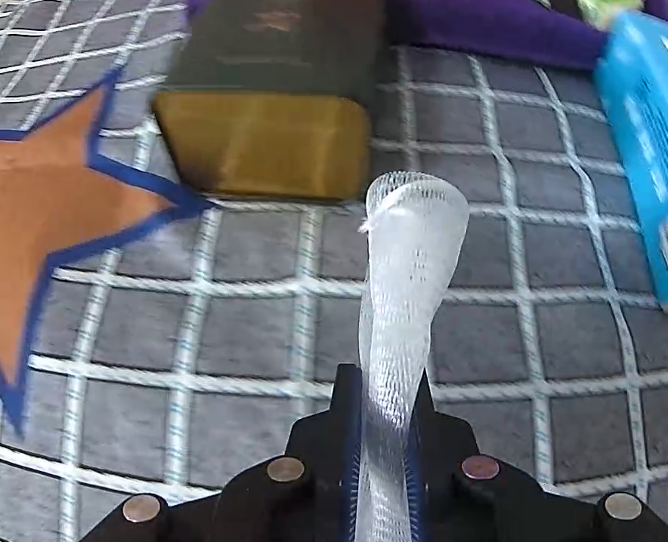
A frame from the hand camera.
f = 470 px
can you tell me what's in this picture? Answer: a black gripper holds a piece of white mesh material over a grey fabric with a white rope grid pattern and an orange star, with a thick dark book-like object, some purple fabric and a bright blue object around it.
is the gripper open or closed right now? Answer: it's closed, pinching something between its jaws.
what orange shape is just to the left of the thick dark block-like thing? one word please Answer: star
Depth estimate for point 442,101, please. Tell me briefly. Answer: Relative to the camera, point 442,101 sits at a depth of 222 mm.
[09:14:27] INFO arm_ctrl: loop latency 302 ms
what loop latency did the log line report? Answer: the loop latency was 302 ms.
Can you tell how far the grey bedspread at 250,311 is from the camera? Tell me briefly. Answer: The range from the camera to the grey bedspread at 250,311 is 169 mm.
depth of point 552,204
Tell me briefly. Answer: Point 552,204 lies at roughly 195 mm from the camera.
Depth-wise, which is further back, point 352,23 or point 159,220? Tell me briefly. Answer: From the camera's viewpoint, the farther of point 352,23 and point 159,220 is point 159,220.
